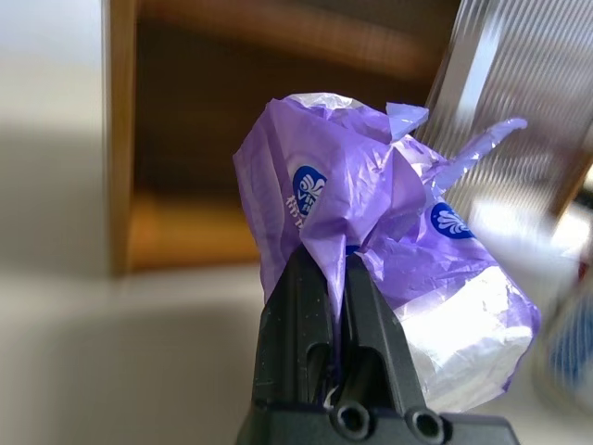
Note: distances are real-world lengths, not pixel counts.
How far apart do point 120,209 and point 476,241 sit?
0.179 metres

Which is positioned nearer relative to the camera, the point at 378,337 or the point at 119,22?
the point at 378,337

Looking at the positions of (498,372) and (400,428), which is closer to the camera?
(400,428)

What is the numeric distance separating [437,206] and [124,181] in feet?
0.510

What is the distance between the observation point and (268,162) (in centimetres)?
12.8

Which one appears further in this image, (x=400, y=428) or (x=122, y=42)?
(x=122, y=42)

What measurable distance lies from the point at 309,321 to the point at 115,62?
0.485ft

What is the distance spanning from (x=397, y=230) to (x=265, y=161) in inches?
2.04

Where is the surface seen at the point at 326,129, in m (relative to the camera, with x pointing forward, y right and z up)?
(0.102, 0.008, 0.026)

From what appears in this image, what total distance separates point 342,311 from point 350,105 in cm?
8.3

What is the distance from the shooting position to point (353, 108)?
129 millimetres

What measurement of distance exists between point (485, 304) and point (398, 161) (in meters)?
0.049

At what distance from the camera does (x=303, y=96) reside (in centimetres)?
13.1

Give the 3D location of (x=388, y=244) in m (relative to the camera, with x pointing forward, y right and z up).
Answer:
(0.109, 0.027, -0.006)

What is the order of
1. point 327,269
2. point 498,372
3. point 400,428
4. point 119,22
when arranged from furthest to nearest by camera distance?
point 119,22 → point 498,372 → point 327,269 → point 400,428

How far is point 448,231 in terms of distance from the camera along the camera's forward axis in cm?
12.3

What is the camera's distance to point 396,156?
0.343 ft

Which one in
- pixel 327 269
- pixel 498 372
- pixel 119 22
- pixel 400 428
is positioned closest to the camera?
pixel 400 428

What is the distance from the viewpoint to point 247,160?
142mm

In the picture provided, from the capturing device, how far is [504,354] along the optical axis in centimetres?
10.4

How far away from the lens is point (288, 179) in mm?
113

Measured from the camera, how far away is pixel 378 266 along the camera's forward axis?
0.102 metres

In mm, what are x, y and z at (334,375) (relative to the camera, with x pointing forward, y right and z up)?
(72, 7, -30)
